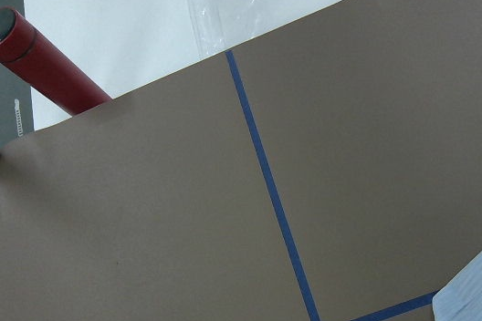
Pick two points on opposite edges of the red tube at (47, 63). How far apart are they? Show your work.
Real size ≈ 6.0 cm
Edge pixels: (29, 83), (59, 50)
Apparent size = √((59 - 29)² + (83 - 50)²) = 45 px
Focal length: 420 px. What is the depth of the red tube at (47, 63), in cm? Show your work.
Depth = focal length × real size / apparent size = 420 × 6.0 / 45 = 56.0 cm
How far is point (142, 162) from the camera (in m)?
0.558
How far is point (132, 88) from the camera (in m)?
0.735
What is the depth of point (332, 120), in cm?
51.3
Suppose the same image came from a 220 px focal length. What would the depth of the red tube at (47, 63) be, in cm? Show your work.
Depth = focal length × real size / apparent size = 220 × 6.0 / 45 = 29.3 cm
